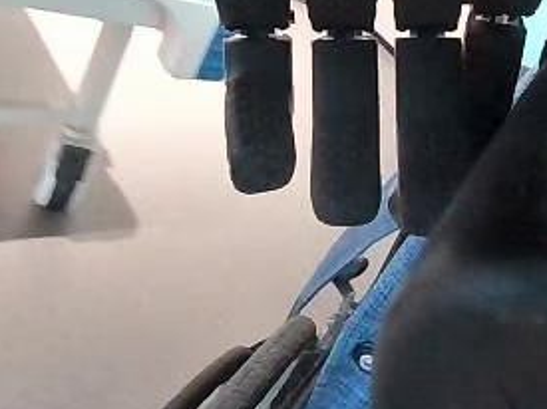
<question>For point x=321, y=175 and point x=544, y=368, how much farther from the camera is the first?</question>
<answer>Close to 9.0 cm.</answer>
<question>How far is point x=402, y=344 from where the picture was taken?</question>
<answer>It's roughly 5.5 cm from the lens.</answer>
<question>Is point x=530, y=175 nearer than 3 cm to the camera or not? Answer yes or no.</question>
<answer>No.</answer>
<question>Q: distance between point x=402, y=344 and point x=321, y=175?</question>
<answer>It comes to 8.6 cm.</answer>
<question>How much extra distance from the camera does point x=398, y=14 have compared with point x=538, y=324?</question>
<answer>Just about 6.8 cm.</answer>
<question>From where this photo was taken, how far away is point x=478, y=136?</question>
<answer>That's 11.5 cm.</answer>
<question>Measure the straight-line distance from point x=530, y=175 to point x=478, y=136.</question>
<answer>The distance is about 5.9 cm.</answer>
